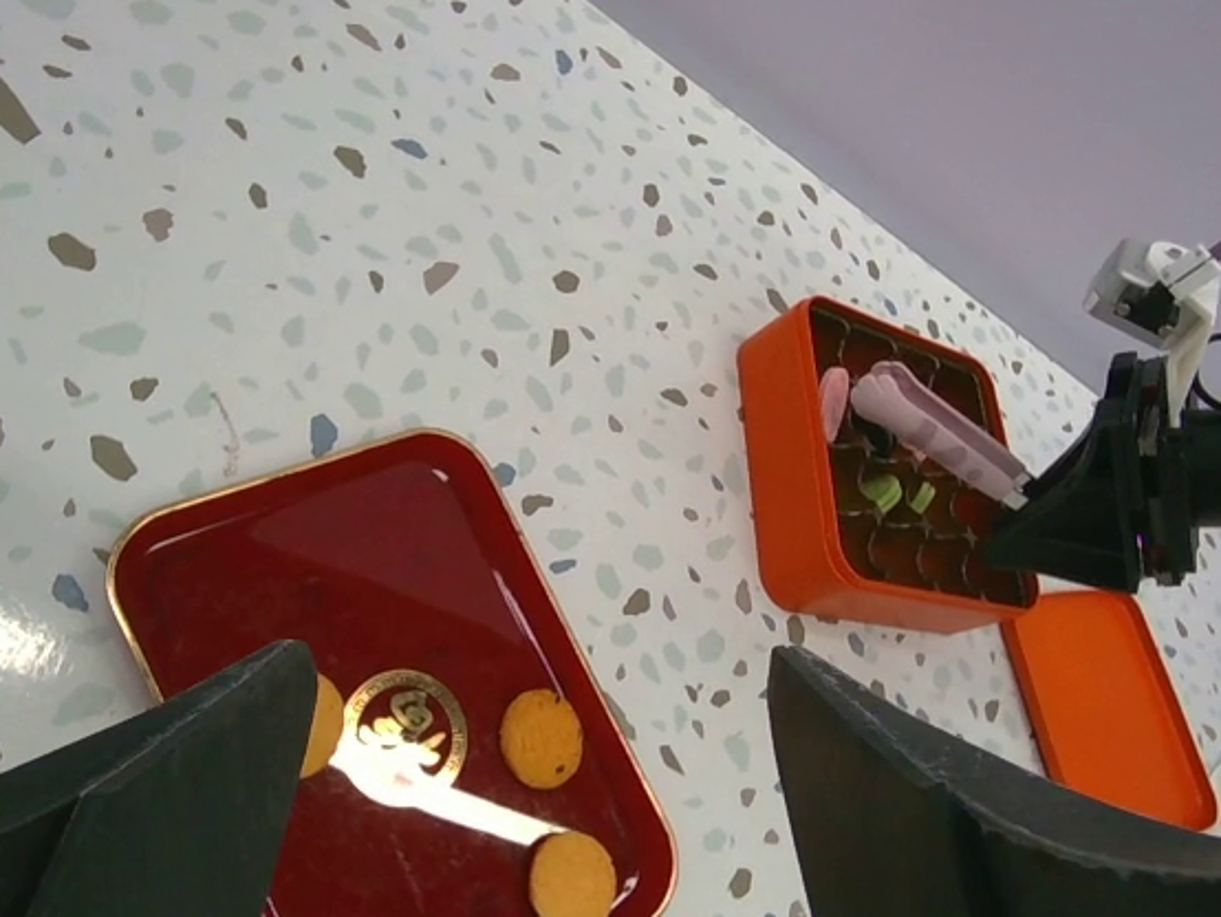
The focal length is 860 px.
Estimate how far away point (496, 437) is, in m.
0.432
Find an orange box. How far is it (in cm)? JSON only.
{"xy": [820, 569], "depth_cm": 45.7}
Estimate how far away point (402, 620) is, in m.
0.373
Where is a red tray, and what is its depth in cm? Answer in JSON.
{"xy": [380, 554], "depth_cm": 37.8}
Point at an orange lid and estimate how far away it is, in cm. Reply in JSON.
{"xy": [1098, 693], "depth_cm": 63.7}
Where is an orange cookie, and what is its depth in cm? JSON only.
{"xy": [541, 735], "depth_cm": 38.2}
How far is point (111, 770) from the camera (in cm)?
8.8
